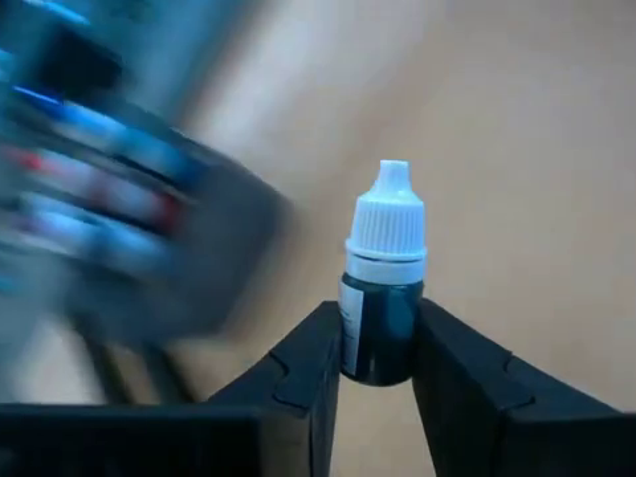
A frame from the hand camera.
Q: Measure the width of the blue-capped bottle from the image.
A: 0.7 in.
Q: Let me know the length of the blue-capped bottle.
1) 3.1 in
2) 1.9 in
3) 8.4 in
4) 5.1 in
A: 2) 1.9 in
